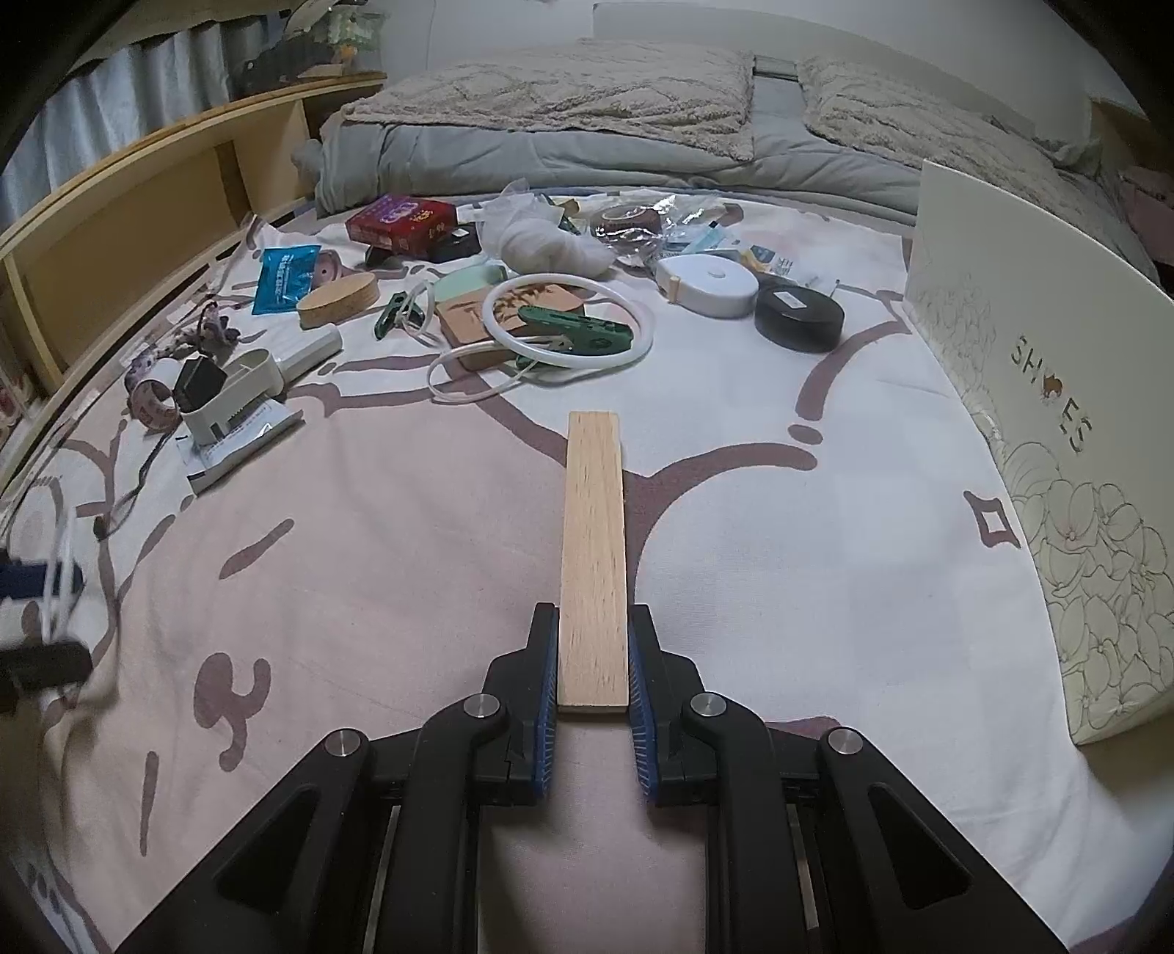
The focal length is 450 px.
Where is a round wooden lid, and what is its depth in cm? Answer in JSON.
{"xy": [340, 299], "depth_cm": 25.9}
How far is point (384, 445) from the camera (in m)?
0.164
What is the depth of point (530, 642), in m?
0.098
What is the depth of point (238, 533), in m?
0.138
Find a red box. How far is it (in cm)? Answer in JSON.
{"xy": [400, 219], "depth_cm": 29.6}
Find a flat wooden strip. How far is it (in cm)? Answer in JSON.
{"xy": [595, 529], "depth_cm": 12.3}
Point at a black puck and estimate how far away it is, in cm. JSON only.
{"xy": [798, 318], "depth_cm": 19.5}
